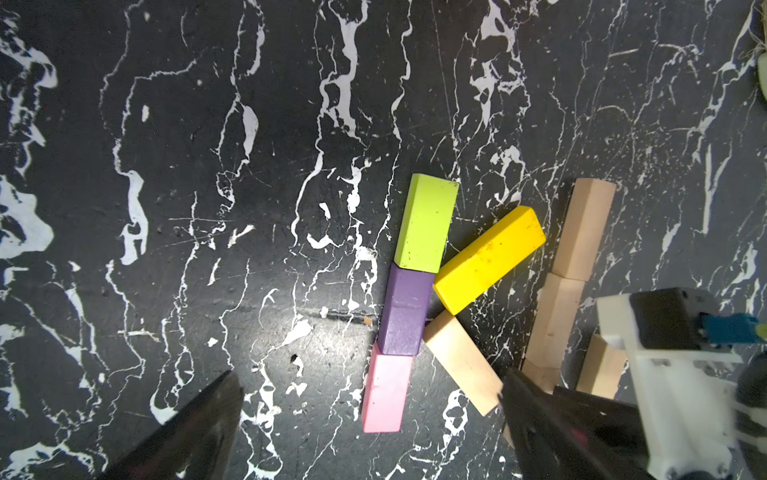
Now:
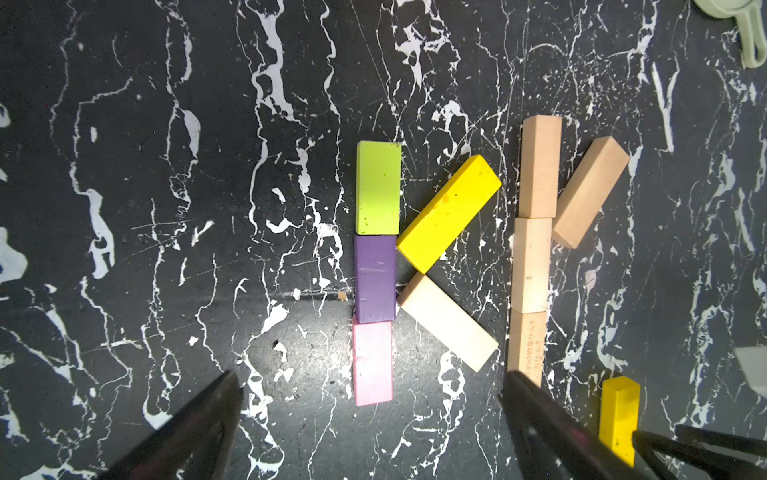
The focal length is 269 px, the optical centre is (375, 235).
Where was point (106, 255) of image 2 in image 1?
[137, 241]
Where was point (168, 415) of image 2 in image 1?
[174, 411]
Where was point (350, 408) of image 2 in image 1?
[354, 430]
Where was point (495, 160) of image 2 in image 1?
[542, 213]
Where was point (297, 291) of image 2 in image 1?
[325, 309]
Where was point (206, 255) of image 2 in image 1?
[241, 258]
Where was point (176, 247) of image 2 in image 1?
[212, 246]
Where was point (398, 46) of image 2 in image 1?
[473, 80]
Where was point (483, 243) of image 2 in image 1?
[513, 291]
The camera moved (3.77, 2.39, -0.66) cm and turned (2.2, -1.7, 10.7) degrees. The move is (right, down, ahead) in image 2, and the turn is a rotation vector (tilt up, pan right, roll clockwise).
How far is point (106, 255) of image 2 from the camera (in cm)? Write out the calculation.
Match in image 1: (137, 241)
Lens distortion: small
Without the rotation = (137, 241) rotated by (-2.2, 1.7, -10.7) degrees = (156, 294)
Disparity in x = 156 - 106 = 50 px
Pixels from centre = 156 - 375 = -219 px
Depth = (focal length · move right - pixels from centre · move ahead) / disparity = (269 · 3.77 - (-219) · (-0.66)) / 50 = (1014.13 - 144.54) / 50 = 869.59 / 50 = 17.4 cm
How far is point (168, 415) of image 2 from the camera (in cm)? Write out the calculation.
Match in image 1: (174, 411)
Lens distortion: small, but non-square pixels can throw off triangulation
Depth ≈ 18.8 cm
